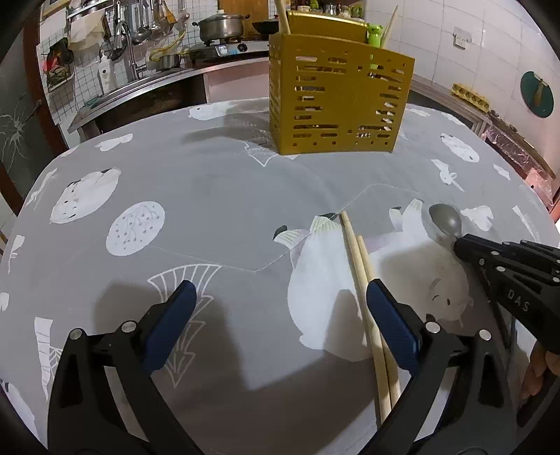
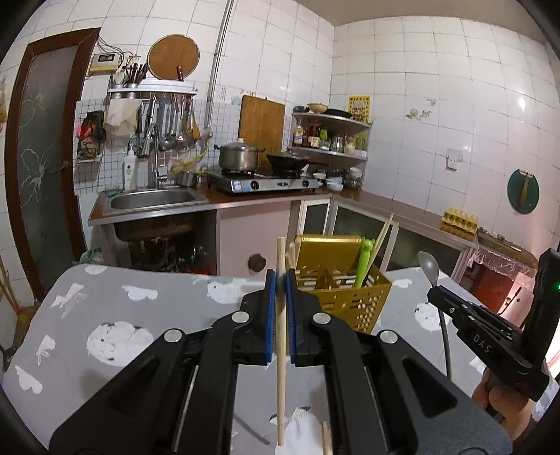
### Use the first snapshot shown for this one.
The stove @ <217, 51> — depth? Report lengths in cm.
Depth: 74.4 cm.

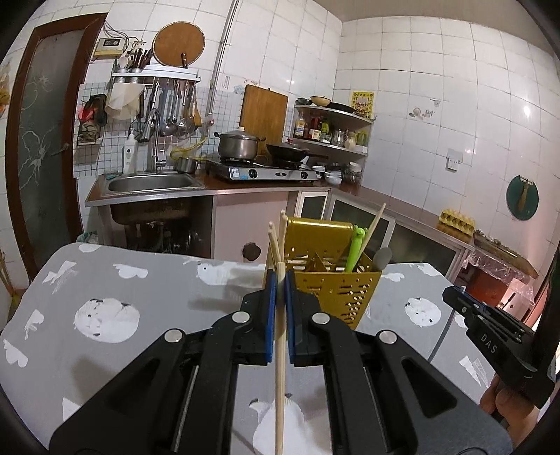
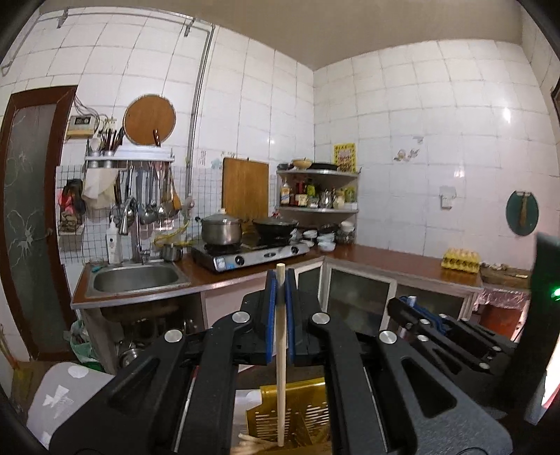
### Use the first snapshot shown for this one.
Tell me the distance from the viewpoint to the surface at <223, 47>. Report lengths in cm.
Around 75.0 cm.

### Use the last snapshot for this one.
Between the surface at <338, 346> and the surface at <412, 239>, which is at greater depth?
My answer is the surface at <412, 239>.

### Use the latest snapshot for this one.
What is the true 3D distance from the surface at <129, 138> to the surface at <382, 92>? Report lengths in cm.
It's about 209.3 cm.

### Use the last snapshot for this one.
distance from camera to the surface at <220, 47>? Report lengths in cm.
It's 133.5 cm away.

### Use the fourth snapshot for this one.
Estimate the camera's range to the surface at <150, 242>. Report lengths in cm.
118.5 cm or so.

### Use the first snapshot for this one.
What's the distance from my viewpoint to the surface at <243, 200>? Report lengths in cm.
Somewhere near 17.7 cm.

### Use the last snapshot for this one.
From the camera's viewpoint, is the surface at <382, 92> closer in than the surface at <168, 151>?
No

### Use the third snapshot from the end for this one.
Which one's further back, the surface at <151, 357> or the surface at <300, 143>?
It would be the surface at <300, 143>.

